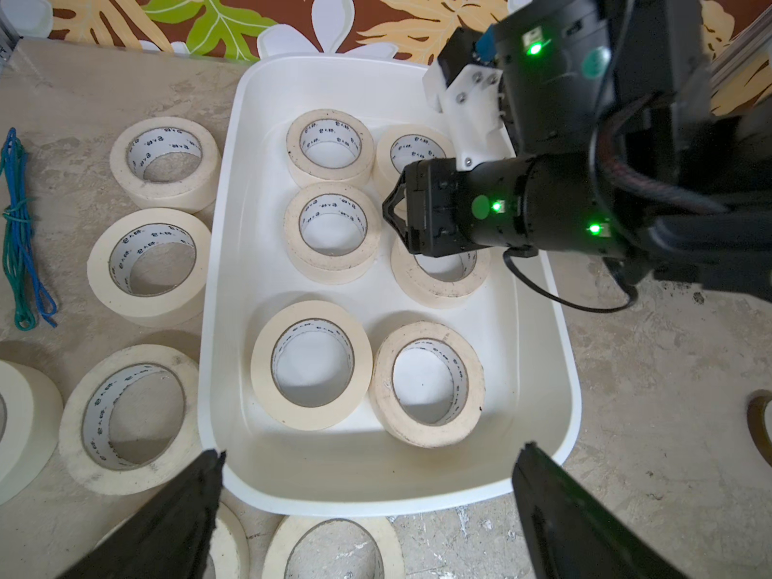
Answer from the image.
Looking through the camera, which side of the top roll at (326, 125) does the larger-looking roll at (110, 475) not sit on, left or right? Right
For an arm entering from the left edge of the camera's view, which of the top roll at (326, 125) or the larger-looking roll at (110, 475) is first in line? The larger-looking roll
